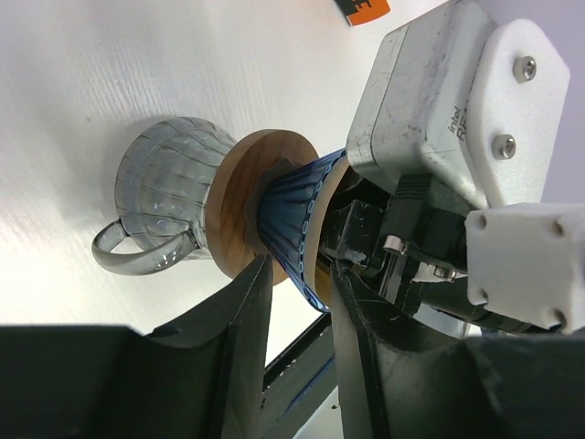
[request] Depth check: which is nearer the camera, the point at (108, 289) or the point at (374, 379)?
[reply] point at (374, 379)
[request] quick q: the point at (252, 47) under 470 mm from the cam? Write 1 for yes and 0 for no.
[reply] 1
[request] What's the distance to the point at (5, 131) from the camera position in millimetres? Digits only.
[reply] 200
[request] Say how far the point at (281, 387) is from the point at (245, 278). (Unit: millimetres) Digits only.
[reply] 386
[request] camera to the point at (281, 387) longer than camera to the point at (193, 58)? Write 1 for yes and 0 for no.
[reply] 1
